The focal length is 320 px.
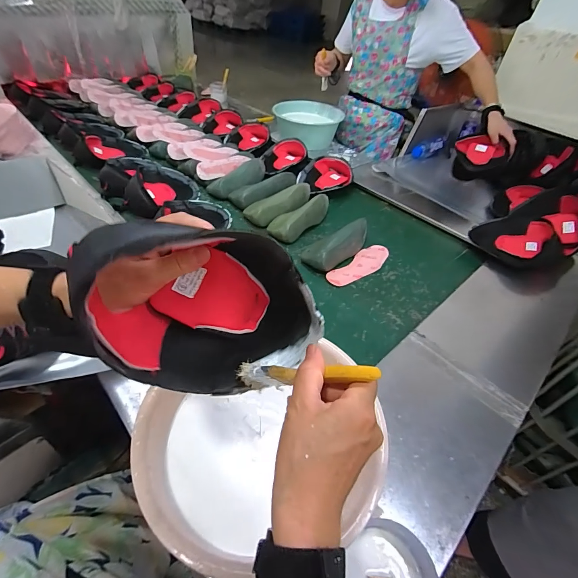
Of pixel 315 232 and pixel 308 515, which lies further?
pixel 315 232

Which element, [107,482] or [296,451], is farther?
[107,482]

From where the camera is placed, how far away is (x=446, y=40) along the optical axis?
1.233m

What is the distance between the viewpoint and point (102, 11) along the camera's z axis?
1.642 meters

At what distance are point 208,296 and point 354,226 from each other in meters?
0.684

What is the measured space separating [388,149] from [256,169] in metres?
0.713

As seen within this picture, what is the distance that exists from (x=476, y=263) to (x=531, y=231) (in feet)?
0.689

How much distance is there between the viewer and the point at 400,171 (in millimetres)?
1374

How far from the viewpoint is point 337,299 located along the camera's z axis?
0.810 m

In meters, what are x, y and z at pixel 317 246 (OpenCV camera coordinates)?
(0.077, -0.116, 0.891)

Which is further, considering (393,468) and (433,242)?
(433,242)

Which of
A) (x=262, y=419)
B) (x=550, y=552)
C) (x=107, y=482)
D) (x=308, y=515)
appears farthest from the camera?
(x=550, y=552)

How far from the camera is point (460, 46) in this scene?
1224 millimetres

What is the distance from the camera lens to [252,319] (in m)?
0.338

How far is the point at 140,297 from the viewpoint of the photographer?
0.966ft

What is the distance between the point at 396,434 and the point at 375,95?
1.423 meters

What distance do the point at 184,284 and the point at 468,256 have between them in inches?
37.31

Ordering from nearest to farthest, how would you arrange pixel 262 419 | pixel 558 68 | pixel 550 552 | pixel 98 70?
pixel 262 419, pixel 550 552, pixel 558 68, pixel 98 70

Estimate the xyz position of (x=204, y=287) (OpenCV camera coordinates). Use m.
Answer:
(-0.083, -0.002, 0.318)

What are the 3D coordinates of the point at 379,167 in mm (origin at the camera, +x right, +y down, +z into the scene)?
(381, -510, 1362)

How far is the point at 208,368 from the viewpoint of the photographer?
31.6 cm

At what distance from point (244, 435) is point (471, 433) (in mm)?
390

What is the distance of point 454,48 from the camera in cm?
123.0
